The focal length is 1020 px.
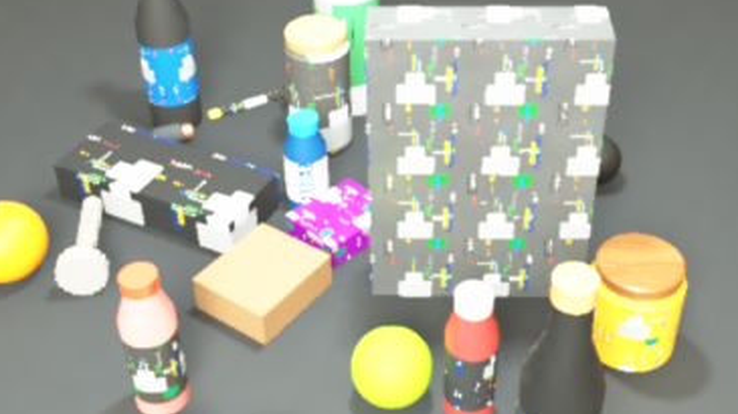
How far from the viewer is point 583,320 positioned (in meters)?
0.663

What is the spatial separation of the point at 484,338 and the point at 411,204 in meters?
0.160

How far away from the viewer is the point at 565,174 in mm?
883

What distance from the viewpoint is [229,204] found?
3.359 ft

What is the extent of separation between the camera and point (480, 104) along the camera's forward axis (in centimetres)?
84.1

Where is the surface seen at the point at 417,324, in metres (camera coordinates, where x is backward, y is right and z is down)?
(-0.952, 0.045, 0.108)

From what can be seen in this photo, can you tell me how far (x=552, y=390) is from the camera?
27.25 inches

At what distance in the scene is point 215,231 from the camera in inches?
40.18

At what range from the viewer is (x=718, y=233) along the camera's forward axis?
3.417 feet

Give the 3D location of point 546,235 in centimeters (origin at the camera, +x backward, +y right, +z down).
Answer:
(-92.7, 16.1, 2.6)

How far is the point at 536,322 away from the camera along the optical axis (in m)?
0.950
